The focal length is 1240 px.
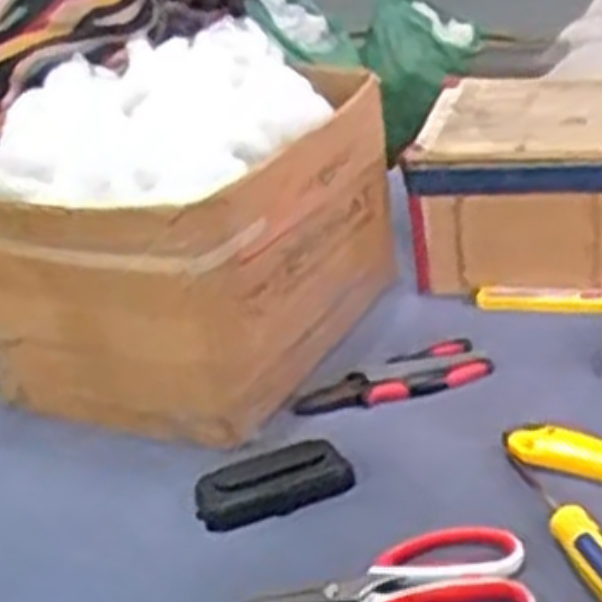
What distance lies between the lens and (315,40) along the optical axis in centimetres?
251.4

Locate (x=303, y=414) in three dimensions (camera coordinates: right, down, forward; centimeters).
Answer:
(0.2, 8.6, 93.9)

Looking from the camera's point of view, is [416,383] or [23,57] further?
[23,57]

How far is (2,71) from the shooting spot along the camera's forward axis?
202.8 centimetres

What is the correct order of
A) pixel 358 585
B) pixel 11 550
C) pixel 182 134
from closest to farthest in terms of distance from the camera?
pixel 358 585 → pixel 11 550 → pixel 182 134

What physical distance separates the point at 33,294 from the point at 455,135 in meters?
0.401

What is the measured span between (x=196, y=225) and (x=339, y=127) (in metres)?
0.180

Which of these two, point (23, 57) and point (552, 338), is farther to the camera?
point (23, 57)

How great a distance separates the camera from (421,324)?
1.060 meters

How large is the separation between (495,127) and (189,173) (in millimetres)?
336

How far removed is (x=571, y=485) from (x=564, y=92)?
0.482 metres

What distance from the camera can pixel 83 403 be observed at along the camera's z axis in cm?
97.1

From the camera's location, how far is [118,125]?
0.969 m

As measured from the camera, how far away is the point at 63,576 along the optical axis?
0.801m

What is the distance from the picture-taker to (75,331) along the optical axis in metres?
0.935

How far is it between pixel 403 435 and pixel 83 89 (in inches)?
15.16

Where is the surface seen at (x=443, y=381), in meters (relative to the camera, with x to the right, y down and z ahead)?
(0.111, 0.063, 0.967)

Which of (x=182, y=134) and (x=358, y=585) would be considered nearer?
(x=358, y=585)

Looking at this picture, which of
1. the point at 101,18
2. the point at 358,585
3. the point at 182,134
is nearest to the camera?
the point at 358,585

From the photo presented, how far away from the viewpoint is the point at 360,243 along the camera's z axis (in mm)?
1039

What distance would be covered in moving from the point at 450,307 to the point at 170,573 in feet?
1.317

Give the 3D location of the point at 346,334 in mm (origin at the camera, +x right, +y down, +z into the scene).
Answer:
(38, 29, 1040)

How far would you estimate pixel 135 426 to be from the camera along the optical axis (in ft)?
3.131
